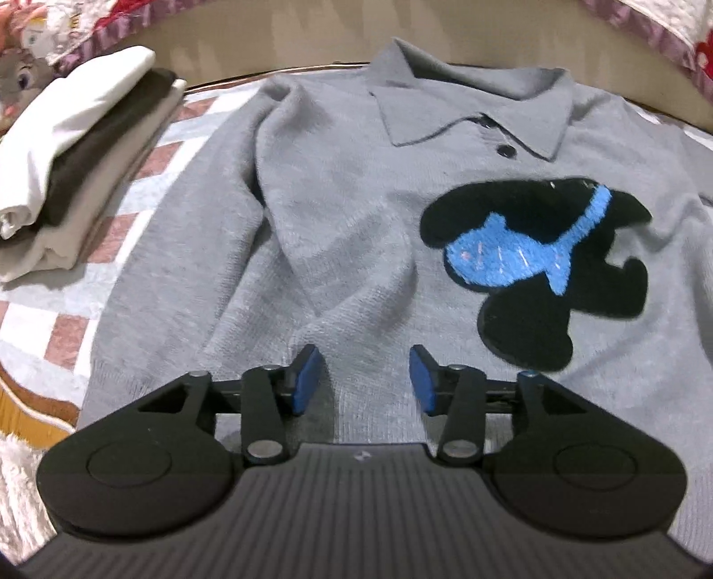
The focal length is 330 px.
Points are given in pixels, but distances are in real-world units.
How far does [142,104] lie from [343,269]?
414mm

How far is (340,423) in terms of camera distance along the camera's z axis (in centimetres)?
17.2

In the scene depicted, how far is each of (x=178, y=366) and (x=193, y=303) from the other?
4.8 centimetres

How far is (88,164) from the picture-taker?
270mm

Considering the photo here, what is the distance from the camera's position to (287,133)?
259 millimetres

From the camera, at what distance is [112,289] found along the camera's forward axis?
0.242 meters

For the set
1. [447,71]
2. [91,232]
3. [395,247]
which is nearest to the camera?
[395,247]

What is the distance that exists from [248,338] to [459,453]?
0.483ft

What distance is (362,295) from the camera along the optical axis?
188 millimetres

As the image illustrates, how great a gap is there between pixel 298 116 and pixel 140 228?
0.642 feet

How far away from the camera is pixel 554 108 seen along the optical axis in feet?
0.934

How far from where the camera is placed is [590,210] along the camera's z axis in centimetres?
19.3

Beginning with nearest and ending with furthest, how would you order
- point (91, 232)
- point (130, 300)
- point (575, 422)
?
point (575, 422) → point (130, 300) → point (91, 232)

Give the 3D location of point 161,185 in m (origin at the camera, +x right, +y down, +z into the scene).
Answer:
(-0.228, -0.115, 0.322)

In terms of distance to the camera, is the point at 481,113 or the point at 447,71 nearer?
the point at 481,113

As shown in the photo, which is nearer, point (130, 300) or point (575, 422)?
point (575, 422)

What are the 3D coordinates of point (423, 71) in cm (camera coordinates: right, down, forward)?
(8.3, -28.3, 37.2)

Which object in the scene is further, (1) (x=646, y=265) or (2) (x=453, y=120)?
(2) (x=453, y=120)

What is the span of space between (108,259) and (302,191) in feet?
0.736

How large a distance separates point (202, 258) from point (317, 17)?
0.420 metres

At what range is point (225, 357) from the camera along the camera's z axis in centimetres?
17.0

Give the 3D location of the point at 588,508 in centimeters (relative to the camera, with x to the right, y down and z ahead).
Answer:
(4.2, 4.1, 3.9)

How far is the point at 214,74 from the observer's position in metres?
0.470
